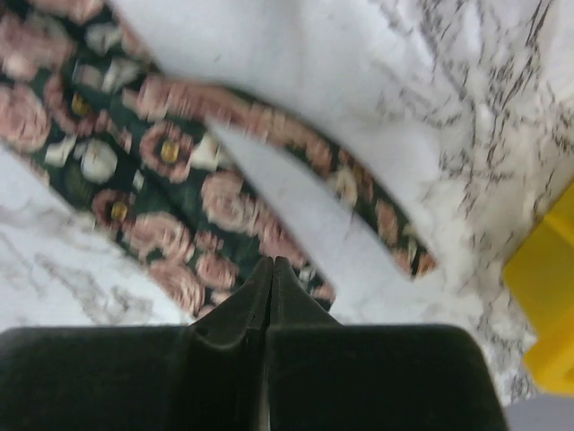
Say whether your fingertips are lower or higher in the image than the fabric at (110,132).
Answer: lower
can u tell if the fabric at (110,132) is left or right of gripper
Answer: left
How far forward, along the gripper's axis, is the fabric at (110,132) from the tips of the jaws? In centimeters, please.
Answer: roughly 3.7 cm
